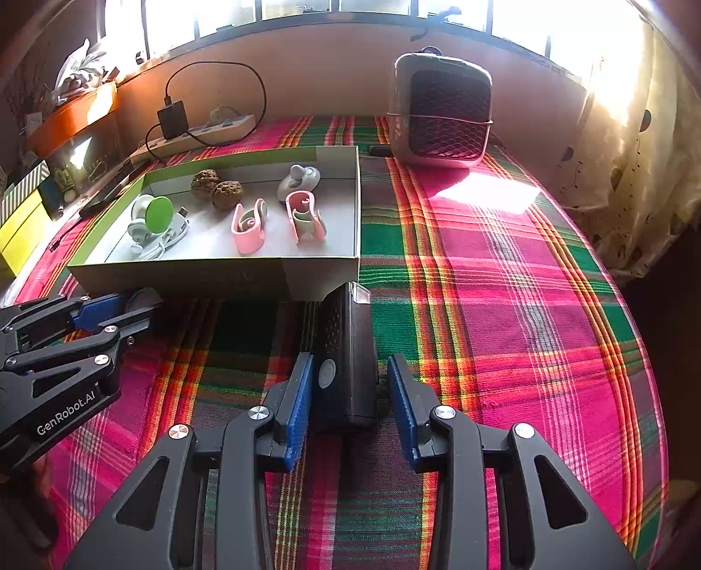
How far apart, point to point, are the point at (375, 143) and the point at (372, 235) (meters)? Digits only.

0.207

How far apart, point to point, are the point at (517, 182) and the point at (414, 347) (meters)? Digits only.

0.281

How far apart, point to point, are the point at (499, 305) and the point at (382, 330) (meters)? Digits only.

0.079

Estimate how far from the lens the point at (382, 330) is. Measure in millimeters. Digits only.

141

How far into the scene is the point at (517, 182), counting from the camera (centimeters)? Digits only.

27.2

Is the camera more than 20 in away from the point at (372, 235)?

Nope.

